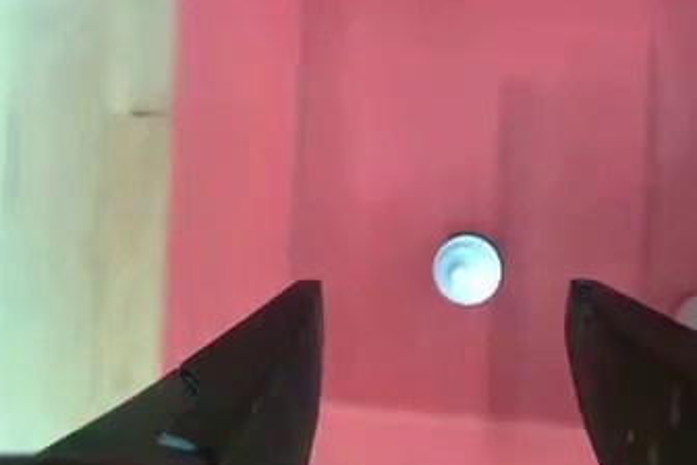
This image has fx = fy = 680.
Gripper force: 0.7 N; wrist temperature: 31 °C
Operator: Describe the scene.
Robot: Two dark gripper fingers reach in from the bottom over a red surface. A small round white object sits between and slightly above them, with part of another pale object at the right edge. Pale wood shows along the left side.
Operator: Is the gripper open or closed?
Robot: The gripper is open, with its two fingers spread apart.
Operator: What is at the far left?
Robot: It is a pale, light-coloured wooden surface.
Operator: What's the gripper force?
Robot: The gripper force is 0.7 N.
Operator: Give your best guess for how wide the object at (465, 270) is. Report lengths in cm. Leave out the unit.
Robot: 2.0
